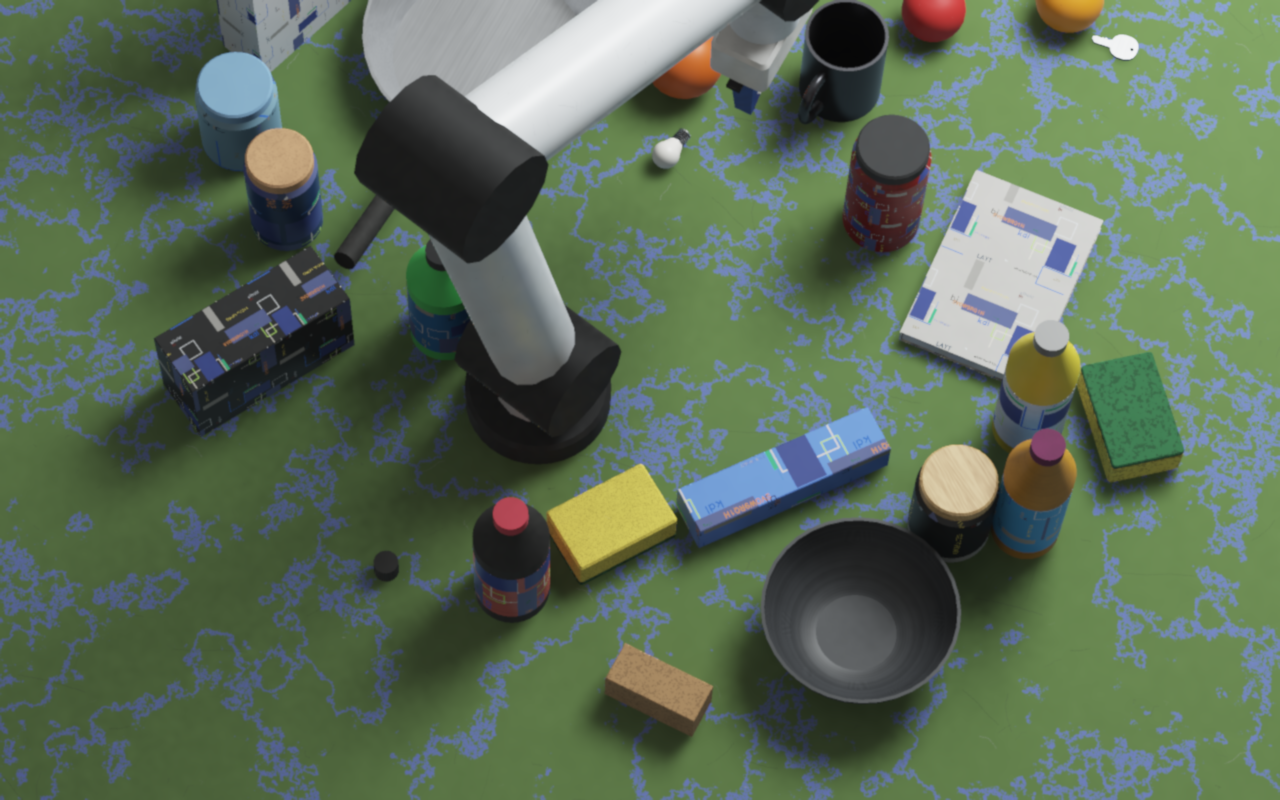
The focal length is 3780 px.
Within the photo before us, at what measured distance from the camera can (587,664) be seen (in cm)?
334.4

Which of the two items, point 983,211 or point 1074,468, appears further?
point 983,211

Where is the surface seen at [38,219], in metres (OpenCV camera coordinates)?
(-0.561, -0.168, 3.523)

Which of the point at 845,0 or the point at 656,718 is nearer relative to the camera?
the point at 656,718

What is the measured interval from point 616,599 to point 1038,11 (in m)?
0.72

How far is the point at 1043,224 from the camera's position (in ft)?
11.57

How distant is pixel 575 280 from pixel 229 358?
34.7 cm

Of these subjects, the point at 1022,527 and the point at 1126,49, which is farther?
the point at 1126,49

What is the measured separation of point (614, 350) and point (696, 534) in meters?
0.18

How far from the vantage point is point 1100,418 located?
3.42 metres

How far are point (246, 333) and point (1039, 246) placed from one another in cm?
74.2

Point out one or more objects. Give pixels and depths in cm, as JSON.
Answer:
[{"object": "cap", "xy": [386, 566], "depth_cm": 336.0}]

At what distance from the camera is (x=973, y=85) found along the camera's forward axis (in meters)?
3.61

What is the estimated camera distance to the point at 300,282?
3.39 meters

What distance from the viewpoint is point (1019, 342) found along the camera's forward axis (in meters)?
3.33

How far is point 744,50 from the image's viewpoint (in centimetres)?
326.4

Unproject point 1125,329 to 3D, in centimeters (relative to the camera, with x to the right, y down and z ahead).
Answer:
(45.0, -6.5, 349.9)

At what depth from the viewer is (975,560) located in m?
3.40
